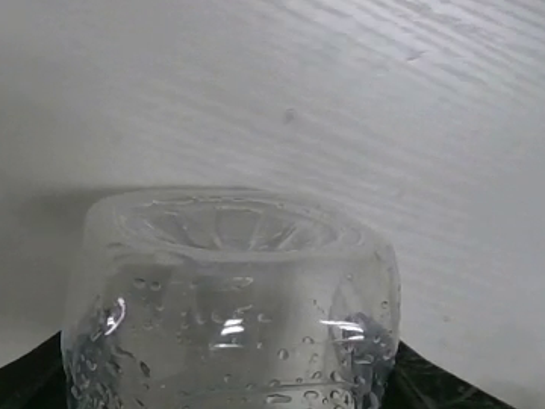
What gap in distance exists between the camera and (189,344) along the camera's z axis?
0.12 metres

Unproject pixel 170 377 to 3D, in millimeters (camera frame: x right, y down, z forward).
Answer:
(-20, 33, 111)

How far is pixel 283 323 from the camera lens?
0.411 feet

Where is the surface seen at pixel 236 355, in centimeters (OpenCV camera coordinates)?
(-0.7, 3.0, 11.7)

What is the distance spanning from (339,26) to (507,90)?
2.07 inches

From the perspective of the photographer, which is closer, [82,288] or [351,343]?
[351,343]

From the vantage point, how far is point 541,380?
19.9cm

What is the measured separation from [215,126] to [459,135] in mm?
69

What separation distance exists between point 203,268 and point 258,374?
2.7cm

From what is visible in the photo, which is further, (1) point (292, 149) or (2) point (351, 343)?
(1) point (292, 149)

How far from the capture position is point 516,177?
178 mm

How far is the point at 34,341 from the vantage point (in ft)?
0.52

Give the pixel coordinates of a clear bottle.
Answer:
(229,388)

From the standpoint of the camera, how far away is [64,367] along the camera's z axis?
10.8 centimetres

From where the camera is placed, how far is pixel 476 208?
17.7cm

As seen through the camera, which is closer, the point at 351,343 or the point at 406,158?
the point at 351,343

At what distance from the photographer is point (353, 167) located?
0.17 metres

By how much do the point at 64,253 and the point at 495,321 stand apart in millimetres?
134
